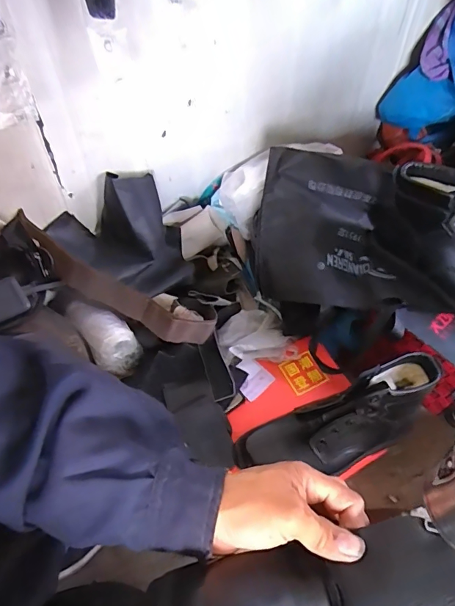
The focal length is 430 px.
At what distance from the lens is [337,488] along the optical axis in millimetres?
331

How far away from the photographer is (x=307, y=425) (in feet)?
1.91

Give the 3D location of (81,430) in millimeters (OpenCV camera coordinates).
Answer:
(-103, 90, 302)

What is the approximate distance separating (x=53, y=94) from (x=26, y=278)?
0.864 feet

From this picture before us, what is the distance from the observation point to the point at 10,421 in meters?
0.31

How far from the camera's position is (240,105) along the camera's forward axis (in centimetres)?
76.1

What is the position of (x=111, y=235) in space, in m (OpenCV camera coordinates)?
(-0.205, -0.118, 0.753)

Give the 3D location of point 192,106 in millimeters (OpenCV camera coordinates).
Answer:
(-58, -328, 710)

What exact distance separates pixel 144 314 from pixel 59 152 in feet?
0.92

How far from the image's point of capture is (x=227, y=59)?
2.212ft

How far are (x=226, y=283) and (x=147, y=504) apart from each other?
50.1cm

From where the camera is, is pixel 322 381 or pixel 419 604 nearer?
pixel 419 604

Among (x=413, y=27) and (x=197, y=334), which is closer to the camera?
(x=197, y=334)

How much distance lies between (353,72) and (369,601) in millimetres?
811

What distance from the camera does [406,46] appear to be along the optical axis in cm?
79.8

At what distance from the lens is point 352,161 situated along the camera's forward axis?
0.69 metres

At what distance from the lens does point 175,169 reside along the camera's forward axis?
78.9cm

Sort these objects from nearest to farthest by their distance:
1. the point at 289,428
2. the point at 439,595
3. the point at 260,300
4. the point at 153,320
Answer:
the point at 439,595 < the point at 289,428 < the point at 153,320 < the point at 260,300

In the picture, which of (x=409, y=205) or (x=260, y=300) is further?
(x=260, y=300)

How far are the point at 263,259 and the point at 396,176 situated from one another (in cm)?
23.4

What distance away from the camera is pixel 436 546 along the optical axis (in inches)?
11.31

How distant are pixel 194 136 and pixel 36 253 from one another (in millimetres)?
341

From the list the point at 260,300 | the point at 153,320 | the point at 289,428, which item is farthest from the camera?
the point at 260,300
